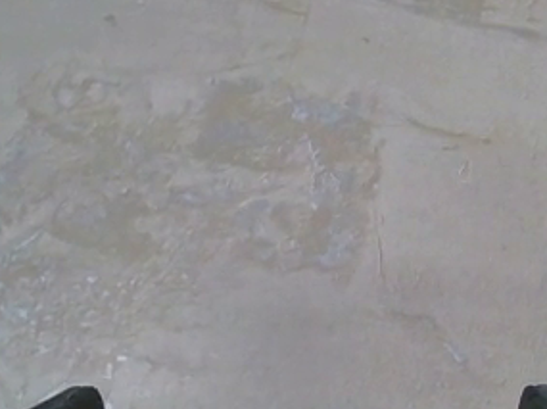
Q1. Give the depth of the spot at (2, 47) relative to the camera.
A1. 324 mm

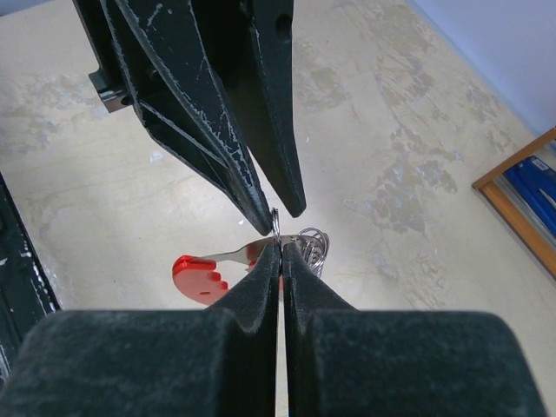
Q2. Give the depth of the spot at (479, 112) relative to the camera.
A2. 545 mm

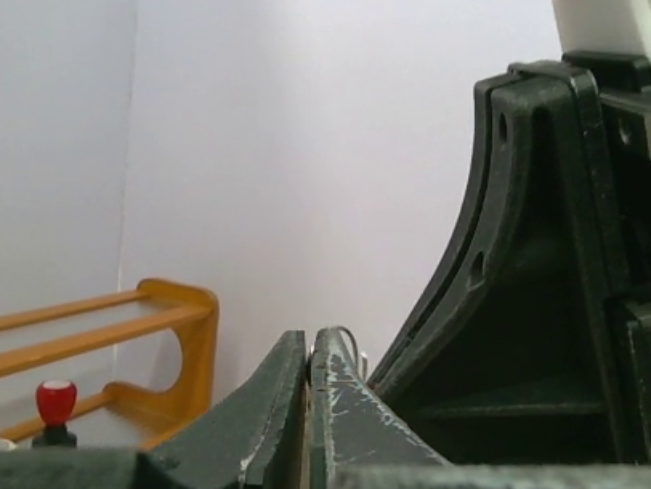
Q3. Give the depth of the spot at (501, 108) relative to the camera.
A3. 137 mm

